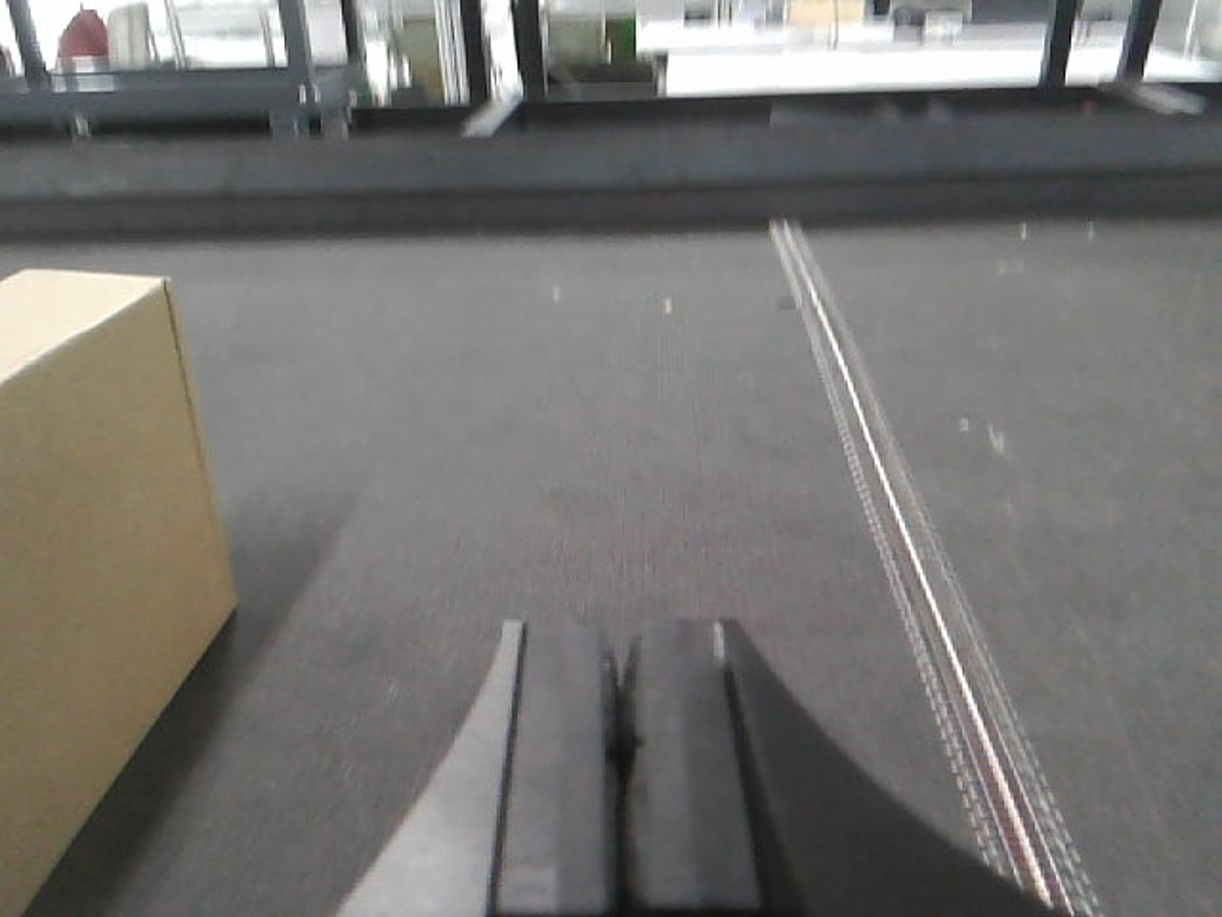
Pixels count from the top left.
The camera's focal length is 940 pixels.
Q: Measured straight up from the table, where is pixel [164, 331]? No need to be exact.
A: Its height is 14 cm.
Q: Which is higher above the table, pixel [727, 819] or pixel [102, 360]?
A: Pixel [727, 819] is higher.
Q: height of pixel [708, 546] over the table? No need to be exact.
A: It's 0 cm up.
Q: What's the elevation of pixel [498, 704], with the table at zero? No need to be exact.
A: It's 20 cm up.
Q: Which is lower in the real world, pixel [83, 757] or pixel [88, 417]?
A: Pixel [83, 757] is lower.
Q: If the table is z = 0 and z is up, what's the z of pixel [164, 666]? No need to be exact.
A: It's 2 cm up.
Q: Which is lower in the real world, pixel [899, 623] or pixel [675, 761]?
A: Pixel [899, 623] is lower.
